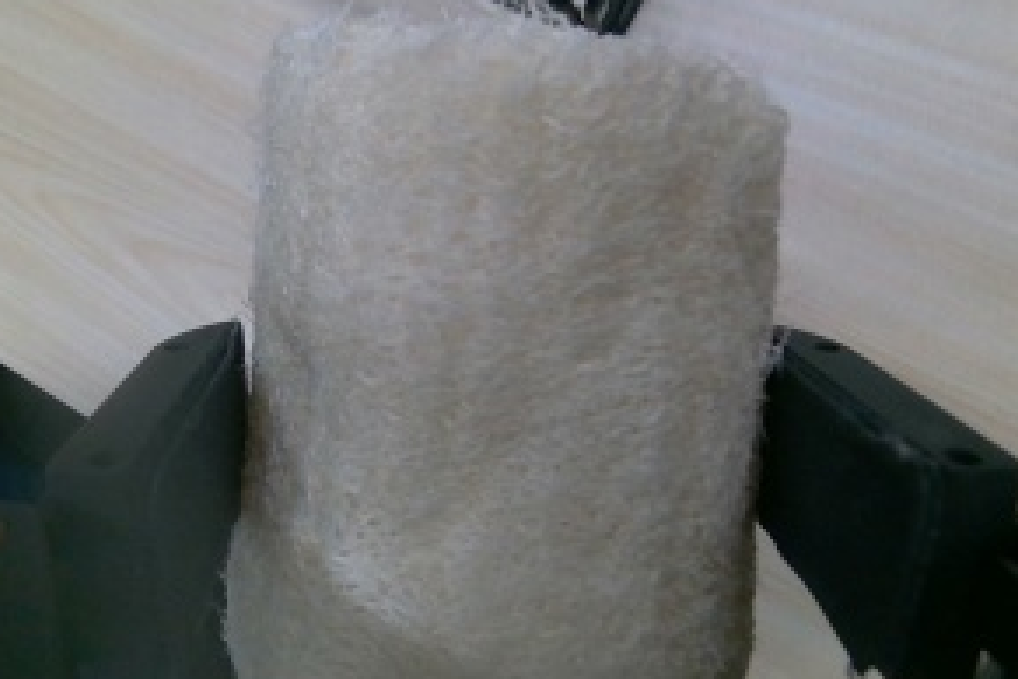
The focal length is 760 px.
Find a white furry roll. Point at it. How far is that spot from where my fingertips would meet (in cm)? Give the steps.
Where the fingertips would meet: pixel (482, 369), depth: about 11.2 cm
White furry roll: pixel (491, 561), depth: about 6.7 cm
Ahead = object depth - fingertip depth = 6.7 - 11.2 = -4.5 cm
Right of the fingertips: about -0.3 cm
Down from the fingertips: about 1.4 cm
Distance = sqrt(ahead^2 + right^2 + down^2) = sqrt((-4.5)^2 + (-0.3)^2 + 1.4^2) = 4.7 cm
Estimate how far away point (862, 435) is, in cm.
7.2
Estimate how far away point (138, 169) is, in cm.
26.8
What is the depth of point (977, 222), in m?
0.197
